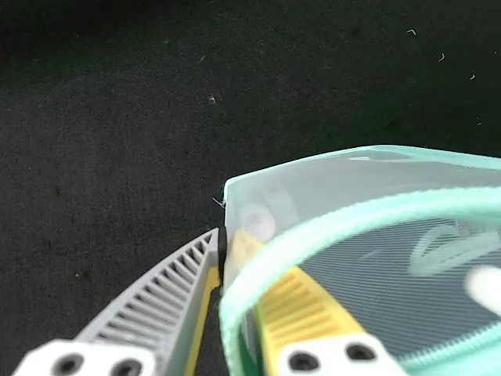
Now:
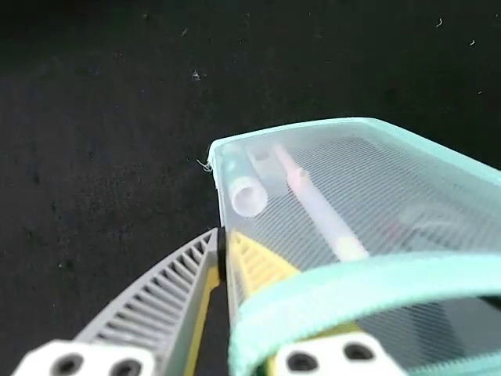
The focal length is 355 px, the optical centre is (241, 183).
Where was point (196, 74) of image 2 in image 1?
[212, 97]
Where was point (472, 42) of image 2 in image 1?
[472, 77]
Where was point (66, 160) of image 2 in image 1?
[86, 175]
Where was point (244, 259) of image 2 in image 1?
moved
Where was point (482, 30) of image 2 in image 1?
[482, 66]
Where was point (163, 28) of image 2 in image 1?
[183, 54]
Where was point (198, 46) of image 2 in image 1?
[215, 72]
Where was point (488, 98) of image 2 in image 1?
[486, 130]
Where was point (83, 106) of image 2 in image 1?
[104, 124]
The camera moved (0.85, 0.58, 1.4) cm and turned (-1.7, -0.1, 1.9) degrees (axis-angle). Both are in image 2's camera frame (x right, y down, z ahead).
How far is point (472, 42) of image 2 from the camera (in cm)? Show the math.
Same point in image 1: (472, 77)
Lens distortion: small
Without the rotation = (472, 77) rotated by (1.7, 0.1, -1.9) degrees = (471, 58)
Parallax in y = 58 − 42 = 16 px
Pixels from centre = 58 − 183 = -125 px
Depth = (focal length × move down − pixels from centre × move ahead) ÷ parallax = (355 × 0.58 − (-125) × 1.4) ÷ 16 = (205.9 − (-175)) ÷ 16 = 380.9 ÷ 16 = 23.8 cm
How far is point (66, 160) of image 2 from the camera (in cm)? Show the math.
Same point in image 1: (86, 175)
Lens distortion: small
Without the rotation = (86, 175) rotated by (1.7, 0.1, -1.9) degrees = (86, 170)
Parallax in x = 86 − 66 = 20 px
Pixels from centre = 86 − 241 = -155 px
Depth = (focal length × move right − pixels from centre × move ahead) ÷ parallax = (355 × 0.85 − (-155) × 1.4) ÷ 20 = (301.75 − (-217)) ÷ 20 = 518.75 ÷ 20 = 25.9 cm
